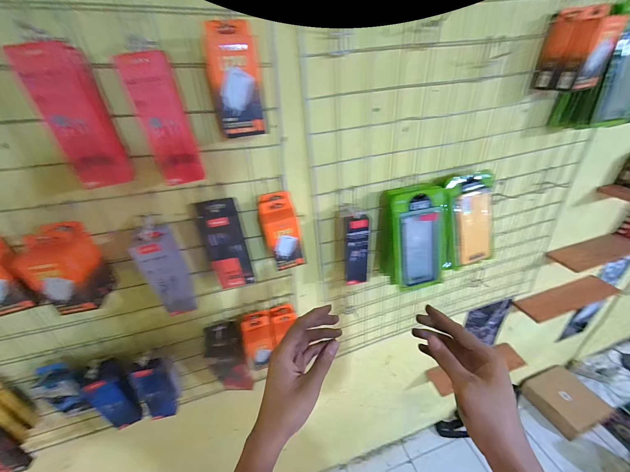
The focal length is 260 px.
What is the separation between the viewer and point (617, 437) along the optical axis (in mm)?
1263

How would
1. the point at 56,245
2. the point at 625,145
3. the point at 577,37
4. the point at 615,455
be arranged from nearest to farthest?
1. the point at 56,245
2. the point at 577,37
3. the point at 625,145
4. the point at 615,455

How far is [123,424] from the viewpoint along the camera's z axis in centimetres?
55.3

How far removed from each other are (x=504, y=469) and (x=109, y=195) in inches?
23.64

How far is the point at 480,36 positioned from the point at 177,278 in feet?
2.198

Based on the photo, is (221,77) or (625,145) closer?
(221,77)

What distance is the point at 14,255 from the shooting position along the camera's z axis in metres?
0.374

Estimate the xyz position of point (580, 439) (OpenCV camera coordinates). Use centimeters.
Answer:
(122.8, 94.4, 122.8)

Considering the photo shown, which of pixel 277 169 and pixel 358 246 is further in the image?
pixel 358 246

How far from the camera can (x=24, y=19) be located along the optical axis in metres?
0.285

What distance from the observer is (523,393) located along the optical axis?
135.7 centimetres

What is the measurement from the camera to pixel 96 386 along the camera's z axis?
19.03 inches

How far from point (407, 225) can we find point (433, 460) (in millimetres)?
1257

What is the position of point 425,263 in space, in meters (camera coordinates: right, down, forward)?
(0.239, 0.060, 0.573)

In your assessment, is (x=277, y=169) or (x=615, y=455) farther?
(x=615, y=455)

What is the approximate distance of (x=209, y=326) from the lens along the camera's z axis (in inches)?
22.84

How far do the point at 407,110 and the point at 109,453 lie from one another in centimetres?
110.7

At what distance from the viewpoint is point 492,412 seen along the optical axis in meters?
0.268

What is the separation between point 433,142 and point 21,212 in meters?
0.702

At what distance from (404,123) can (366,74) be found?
11.7 centimetres

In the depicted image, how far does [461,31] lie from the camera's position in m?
0.447

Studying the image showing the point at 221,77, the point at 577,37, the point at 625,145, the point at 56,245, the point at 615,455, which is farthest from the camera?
the point at 615,455

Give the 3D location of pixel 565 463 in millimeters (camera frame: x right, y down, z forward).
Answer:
(1139, 1033, 1204)
